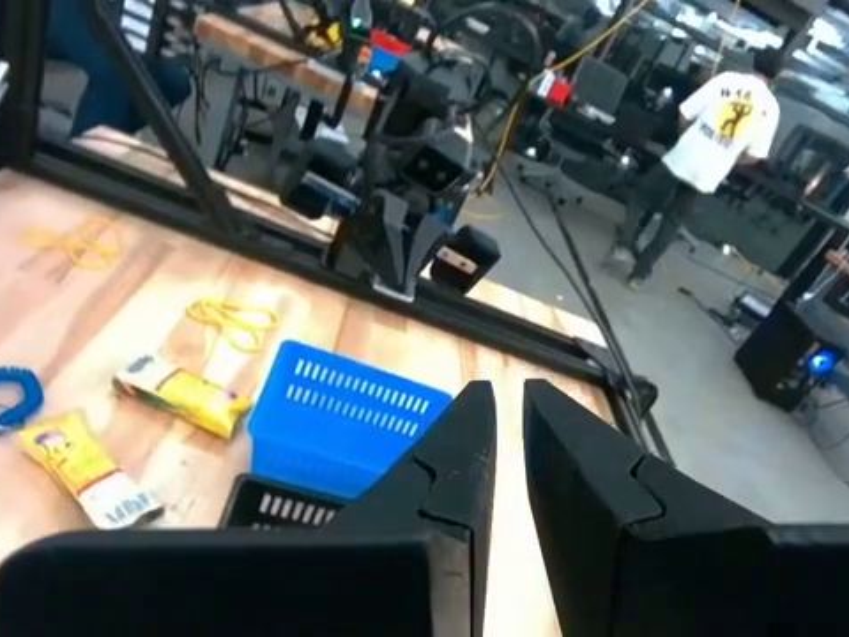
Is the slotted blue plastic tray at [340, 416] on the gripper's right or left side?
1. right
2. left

2.

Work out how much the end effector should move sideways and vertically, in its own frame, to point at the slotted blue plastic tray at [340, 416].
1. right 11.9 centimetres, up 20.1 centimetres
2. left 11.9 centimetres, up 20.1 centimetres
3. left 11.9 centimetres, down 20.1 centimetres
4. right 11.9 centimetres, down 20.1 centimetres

3.

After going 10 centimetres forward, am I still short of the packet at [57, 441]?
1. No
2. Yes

2.

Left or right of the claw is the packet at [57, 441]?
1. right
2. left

2.

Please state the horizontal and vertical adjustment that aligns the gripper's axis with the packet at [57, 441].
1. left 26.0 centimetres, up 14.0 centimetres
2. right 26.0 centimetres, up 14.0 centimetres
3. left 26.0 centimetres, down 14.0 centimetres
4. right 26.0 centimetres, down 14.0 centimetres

3.

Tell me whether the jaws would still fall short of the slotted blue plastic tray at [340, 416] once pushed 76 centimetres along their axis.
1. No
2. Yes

1.

